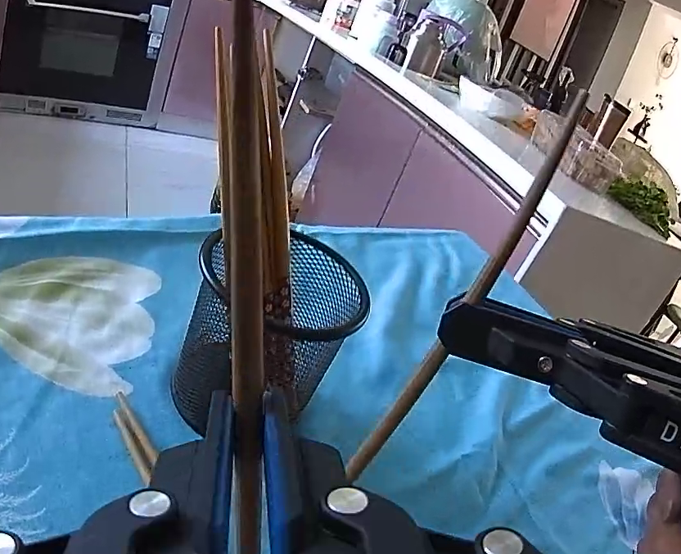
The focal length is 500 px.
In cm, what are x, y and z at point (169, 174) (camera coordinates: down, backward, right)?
(-43.9, -201.6, -71.2)

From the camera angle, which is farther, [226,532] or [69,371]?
[69,371]

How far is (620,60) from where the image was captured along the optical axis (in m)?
4.014

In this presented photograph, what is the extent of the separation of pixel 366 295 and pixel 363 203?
1043 mm

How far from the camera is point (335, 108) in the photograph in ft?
5.135

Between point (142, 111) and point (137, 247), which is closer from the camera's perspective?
point (137, 247)

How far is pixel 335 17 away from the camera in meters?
1.782

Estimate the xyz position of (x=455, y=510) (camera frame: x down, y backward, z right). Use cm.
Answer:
(14.7, -29.3, 7.9)

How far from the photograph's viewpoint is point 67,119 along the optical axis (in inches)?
81.52

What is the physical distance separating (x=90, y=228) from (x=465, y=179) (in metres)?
0.744

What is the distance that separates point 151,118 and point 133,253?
217.9 centimetres

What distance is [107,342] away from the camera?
28.7 centimetres

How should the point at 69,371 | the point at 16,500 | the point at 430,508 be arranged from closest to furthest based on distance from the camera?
the point at 16,500
the point at 69,371
the point at 430,508

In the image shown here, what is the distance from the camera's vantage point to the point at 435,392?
37.9cm

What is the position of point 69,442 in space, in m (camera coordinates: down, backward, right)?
(0.088, -0.224, -0.137)

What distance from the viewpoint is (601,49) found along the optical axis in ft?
12.826

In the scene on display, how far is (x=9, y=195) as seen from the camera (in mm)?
1466

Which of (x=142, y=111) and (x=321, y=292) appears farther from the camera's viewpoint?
(x=142, y=111)

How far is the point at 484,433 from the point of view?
35.9 centimetres

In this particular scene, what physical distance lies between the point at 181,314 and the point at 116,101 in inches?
87.10

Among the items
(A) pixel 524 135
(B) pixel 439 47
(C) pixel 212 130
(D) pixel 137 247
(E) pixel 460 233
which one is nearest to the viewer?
(D) pixel 137 247

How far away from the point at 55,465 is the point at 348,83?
1.350m
